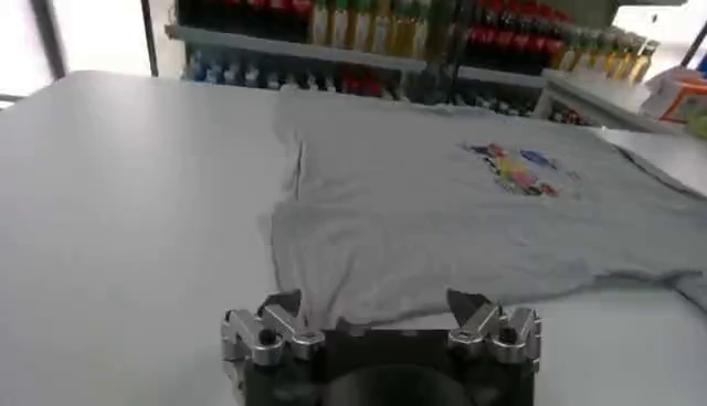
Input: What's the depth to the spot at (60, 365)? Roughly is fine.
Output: Roughly 19 centimeters.
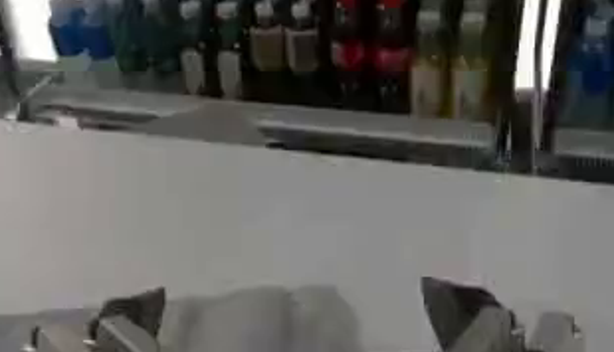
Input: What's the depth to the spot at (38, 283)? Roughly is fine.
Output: Roughly 29 centimeters.
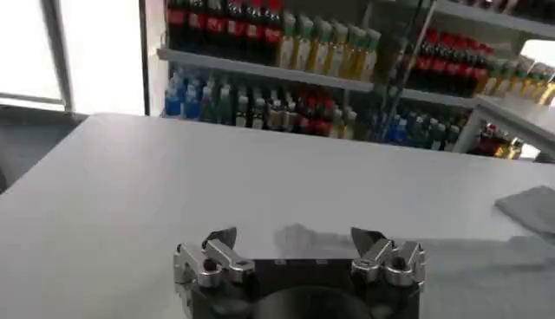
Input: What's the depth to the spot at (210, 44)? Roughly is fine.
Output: Roughly 111 centimeters.
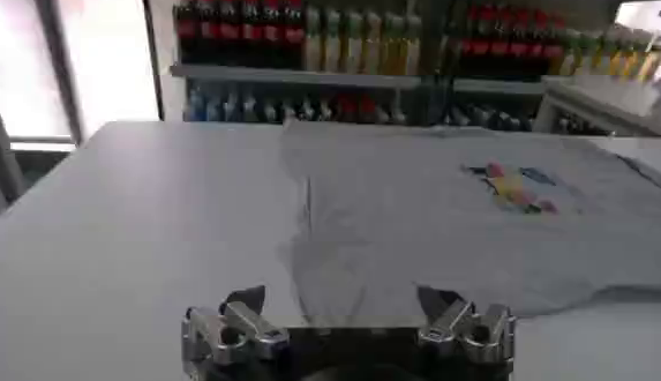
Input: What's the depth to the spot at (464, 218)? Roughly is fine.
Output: Roughly 45 centimeters.
